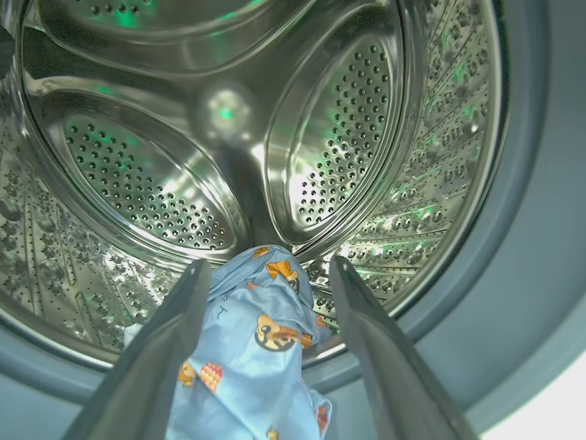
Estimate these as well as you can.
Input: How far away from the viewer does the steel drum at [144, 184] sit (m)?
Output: 0.405 metres
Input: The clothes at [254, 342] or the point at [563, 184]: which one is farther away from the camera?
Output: The clothes at [254, 342]
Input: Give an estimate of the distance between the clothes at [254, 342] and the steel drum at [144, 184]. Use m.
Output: 0.307 metres
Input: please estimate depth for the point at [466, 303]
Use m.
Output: 0.154 metres
